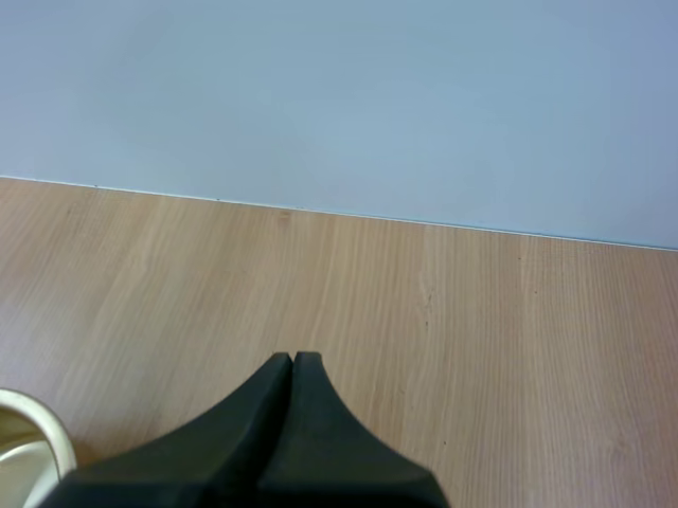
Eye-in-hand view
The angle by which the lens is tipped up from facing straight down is 32°.
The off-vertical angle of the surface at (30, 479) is 89°.
